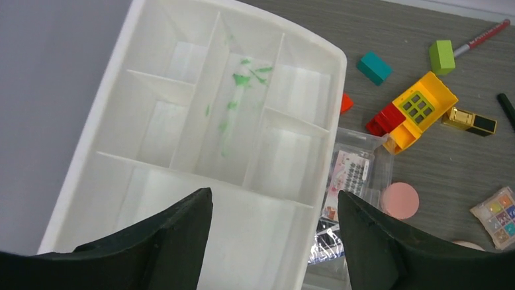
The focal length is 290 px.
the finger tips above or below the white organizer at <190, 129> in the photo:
Below
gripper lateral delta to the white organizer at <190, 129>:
Left by 2.5 inches
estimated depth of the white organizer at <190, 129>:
8.4 inches
